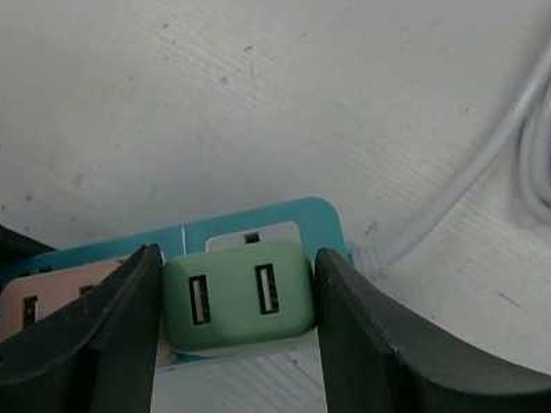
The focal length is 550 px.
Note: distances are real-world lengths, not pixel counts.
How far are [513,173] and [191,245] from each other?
139 millimetres

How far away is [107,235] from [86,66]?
86mm

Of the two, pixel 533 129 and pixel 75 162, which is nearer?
pixel 533 129

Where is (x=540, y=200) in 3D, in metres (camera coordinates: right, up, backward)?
(0.109, 0.002, -0.230)

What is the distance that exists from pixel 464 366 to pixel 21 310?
126 mm

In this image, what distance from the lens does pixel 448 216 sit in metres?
0.237

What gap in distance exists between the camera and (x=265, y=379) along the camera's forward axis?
0.246 m

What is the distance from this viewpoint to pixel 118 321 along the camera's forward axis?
0.304ft

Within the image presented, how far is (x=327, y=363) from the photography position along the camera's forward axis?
0.126 metres

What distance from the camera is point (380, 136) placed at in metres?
0.243

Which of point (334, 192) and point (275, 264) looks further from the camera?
point (334, 192)

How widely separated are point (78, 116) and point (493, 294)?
21.1 centimetres

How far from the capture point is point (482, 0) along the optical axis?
23.9 cm

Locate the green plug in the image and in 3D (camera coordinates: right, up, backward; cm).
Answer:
(240, 301), at (-0.9, -2.3, -13.4)

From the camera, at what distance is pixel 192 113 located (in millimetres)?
258

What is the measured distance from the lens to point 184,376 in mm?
252

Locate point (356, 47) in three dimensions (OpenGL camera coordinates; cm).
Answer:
(3.7, 7.2, -24.7)
